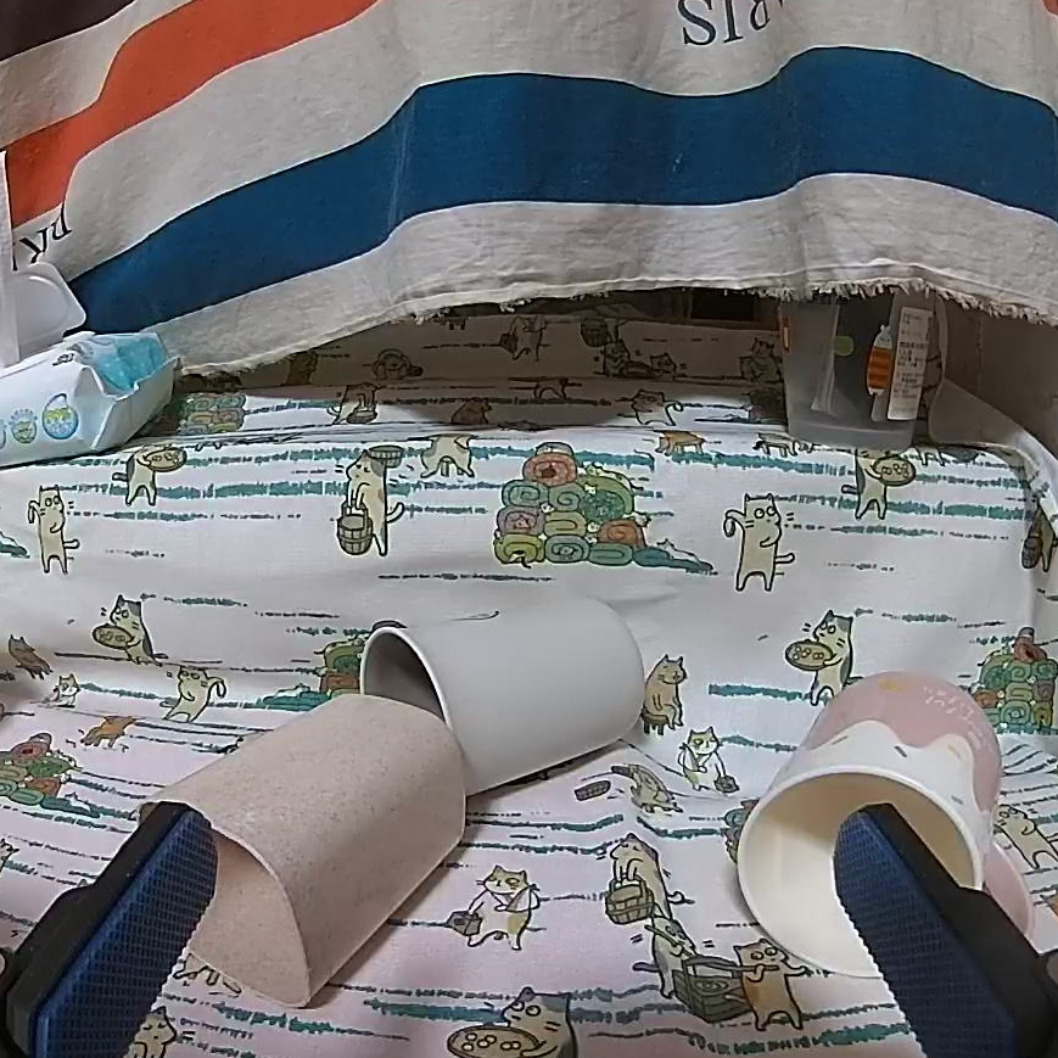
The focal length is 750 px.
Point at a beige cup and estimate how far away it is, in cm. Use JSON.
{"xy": [334, 843], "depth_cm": 20.7}
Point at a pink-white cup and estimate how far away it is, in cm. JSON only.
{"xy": [917, 737], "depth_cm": 21.0}
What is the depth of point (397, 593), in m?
0.376
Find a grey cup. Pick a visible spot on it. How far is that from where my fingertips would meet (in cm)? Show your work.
Where the fingertips would meet: pixel (533, 797), depth ≈ 12.9 cm
Grey cup: pixel (529, 684), depth ≈ 31.0 cm
Ahead = object depth - fingertip depth = 31.0 - 12.9 = 18.1 cm
Right of the fingertips ≈ 0.0 cm
Down from the fingertips ≈ 0.2 cm
Straight-line distance = √(ahead² + right² + down²) = √(18.1² + 0.0² + 0.2²) = 18.1 cm
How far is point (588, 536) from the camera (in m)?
0.370
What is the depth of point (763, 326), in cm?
49.8
